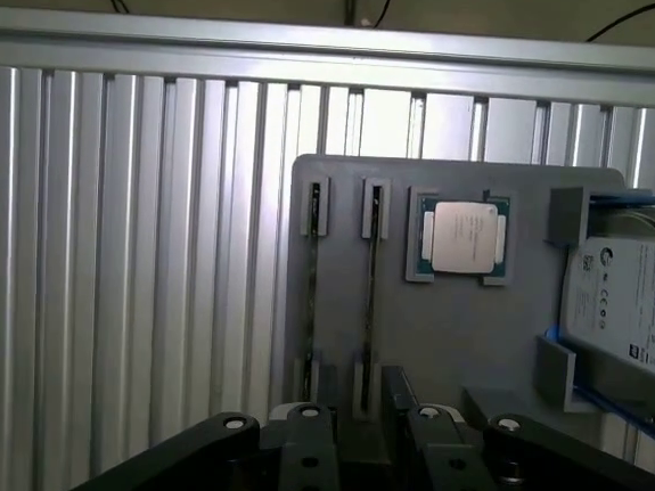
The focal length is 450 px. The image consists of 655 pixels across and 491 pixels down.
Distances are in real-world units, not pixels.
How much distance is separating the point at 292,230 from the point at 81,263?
0.14 metres

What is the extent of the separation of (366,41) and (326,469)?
10.34 inches

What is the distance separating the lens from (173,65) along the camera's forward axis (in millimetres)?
284

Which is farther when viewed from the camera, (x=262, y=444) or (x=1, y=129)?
(x=1, y=129)

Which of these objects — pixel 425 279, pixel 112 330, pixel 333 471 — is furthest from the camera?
pixel 112 330

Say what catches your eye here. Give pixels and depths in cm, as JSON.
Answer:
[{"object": "ribbed metal table", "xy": [119, 251], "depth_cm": 29.4}, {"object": "grey holder", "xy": [415, 342], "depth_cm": 28.6}, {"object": "processor chip", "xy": [460, 237], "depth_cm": 26.7}, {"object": "hard drive", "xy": [643, 307], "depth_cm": 20.7}]

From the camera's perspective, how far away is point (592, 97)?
283 mm

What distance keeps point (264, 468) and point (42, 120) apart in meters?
0.29

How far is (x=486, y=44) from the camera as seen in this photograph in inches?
11.07

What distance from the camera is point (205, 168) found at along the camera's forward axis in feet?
0.95

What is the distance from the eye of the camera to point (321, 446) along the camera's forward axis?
91mm

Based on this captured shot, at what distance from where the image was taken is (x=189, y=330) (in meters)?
0.30

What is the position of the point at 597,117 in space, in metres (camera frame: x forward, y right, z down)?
(0.284, 0.172, -0.081)

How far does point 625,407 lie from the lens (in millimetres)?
216

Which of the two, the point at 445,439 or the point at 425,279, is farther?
the point at 425,279

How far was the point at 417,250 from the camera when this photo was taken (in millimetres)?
273

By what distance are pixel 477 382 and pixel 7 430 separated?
0.32 m

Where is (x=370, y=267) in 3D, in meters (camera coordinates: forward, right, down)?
(0.276, 0.026, 0.013)
